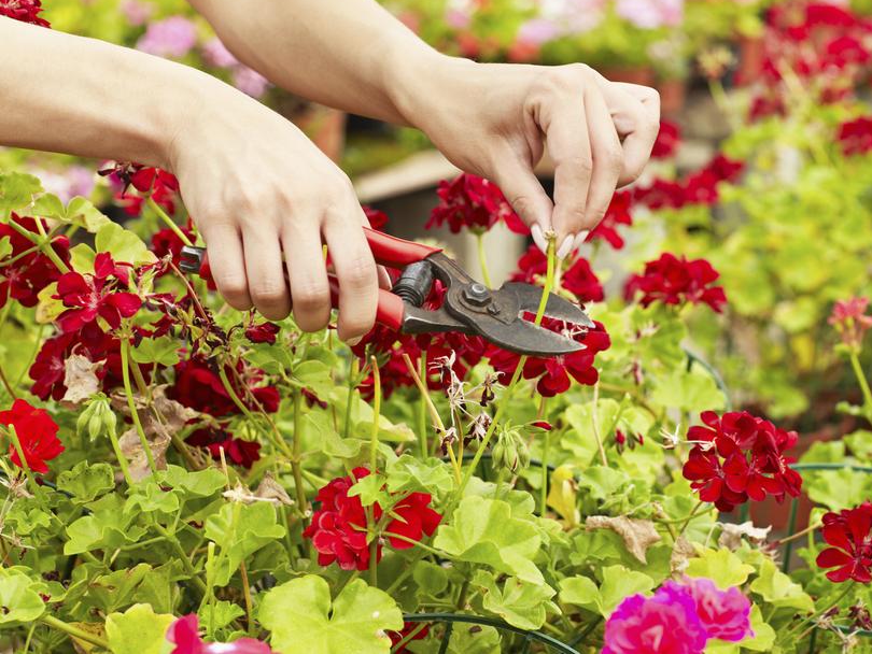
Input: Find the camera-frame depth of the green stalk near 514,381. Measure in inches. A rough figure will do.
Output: It's roughly 35 in from the lens.
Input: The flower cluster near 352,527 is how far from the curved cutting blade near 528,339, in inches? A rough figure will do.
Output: About 5 in, straight-line.
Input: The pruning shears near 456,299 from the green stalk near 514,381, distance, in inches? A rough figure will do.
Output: They're about 2 in apart.
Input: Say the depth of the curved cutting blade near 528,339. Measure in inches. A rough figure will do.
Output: 35 in.
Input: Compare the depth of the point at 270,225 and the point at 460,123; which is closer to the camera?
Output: Going with the point at 270,225.
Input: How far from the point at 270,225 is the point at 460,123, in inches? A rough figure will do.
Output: They're about 8 in apart.
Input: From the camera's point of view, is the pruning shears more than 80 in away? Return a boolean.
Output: False
